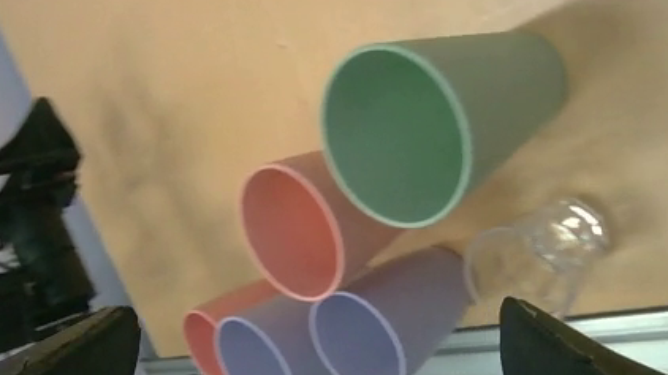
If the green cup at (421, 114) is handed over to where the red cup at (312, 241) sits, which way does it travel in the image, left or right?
Left
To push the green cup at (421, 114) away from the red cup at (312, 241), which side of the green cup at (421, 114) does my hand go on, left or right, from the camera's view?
Left
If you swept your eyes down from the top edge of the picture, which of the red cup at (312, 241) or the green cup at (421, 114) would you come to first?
The green cup
